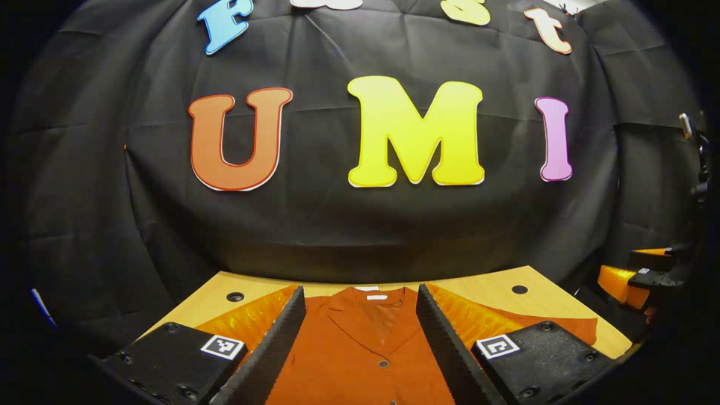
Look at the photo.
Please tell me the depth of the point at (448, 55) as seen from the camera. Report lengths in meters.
about 0.499 m
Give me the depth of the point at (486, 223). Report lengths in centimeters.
about 60.7 cm
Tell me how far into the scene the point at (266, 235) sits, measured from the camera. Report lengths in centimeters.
about 61.5 cm
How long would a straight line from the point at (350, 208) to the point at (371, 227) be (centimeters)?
about 8.0 cm
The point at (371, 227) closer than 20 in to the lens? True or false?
false
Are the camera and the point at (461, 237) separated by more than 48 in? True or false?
false
